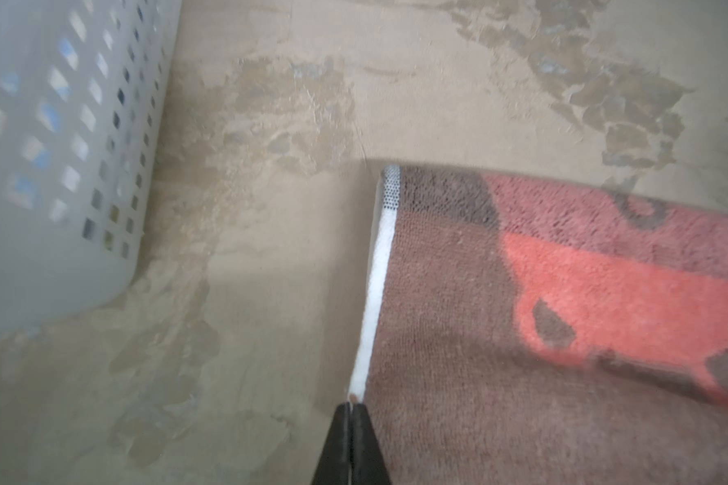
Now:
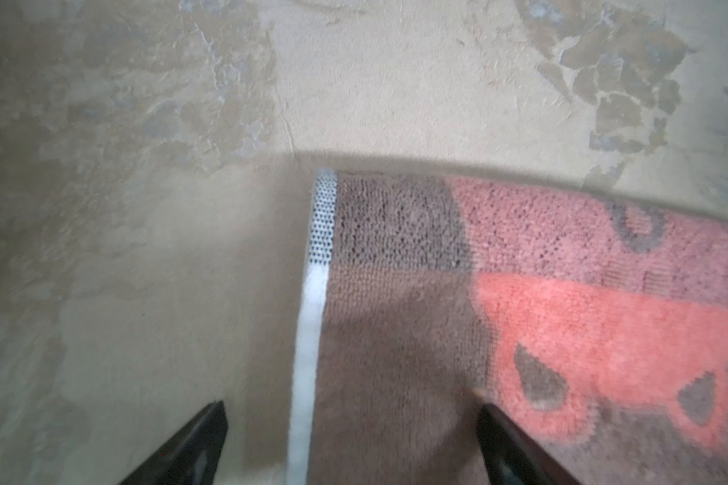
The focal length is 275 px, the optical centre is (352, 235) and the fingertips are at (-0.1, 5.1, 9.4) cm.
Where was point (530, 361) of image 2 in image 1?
[548, 313]
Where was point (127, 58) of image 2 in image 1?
[261, 106]
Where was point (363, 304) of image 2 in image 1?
[420, 238]
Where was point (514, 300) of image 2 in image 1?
[539, 264]
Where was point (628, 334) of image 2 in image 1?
[647, 300]
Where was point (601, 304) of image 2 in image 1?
[618, 271]
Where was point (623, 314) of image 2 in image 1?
[639, 281]
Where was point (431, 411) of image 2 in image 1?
[467, 339]
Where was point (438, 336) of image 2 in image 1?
[475, 284]
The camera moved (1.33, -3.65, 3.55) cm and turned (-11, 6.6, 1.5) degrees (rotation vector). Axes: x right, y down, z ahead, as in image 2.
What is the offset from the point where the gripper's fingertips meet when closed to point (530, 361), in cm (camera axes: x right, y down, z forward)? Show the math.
Same point in image 1: (548, 313)
Lens distortion: small
With the camera's turn undone = (548, 313) rotated by (11, -6.6, -1.5) degrees = (500, 251)
Parallax in y = 251 − 361 = -110 px
Pixels from centre = 251 − 235 = 16 px
Depth = (focal length × move down − pixels from centre × move ahead) / parallax = (275 × (-3.65) − 16 × 3.55) / (-110) = (-1003.75 − 56.8) / (-110) = -1060.55 / (-110) = 9.6 cm
Right of the camera ≈ 6.3 cm
Down from the camera ≈ 4.1 cm
From the fingertips = (right, down, depth) − fingertips = (6.3, 4.1, 9.6) − (-0.1, 5.1, 9.4) = (6.4, -1.0, 0.2) cm
Between the fingers? no
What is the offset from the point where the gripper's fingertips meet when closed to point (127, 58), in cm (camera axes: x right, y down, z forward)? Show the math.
Same point in image 1: (261, 106)
Lens distortion: small
With the camera's turn undone = (261, 106) rotated by (11, -6.6, -1.5) degrees = (205, 28)
Parallax in x = 205 − 127 = 78 px
Pixels from centre = 205 − 352 = -147 px
Depth = (focal length × move right − pixels from centre × move ahead) / parallax = (275 × 1.33 − (-147) × 3.55) / 78 = (365.75 − (-521.85)) / 78 = 887.6 / 78 = 11.4 cm
Right of the camera ≈ -9.3 cm
Down from the camera ≈ -6.9 cm
From the fingertips = (right, down, depth) − fingertips = (-9.3, -6.9, 11.4) − (-0.1, 5.1, 9.4) = (-9.2, -12.0, 2.0) cm
Between the fingers? no
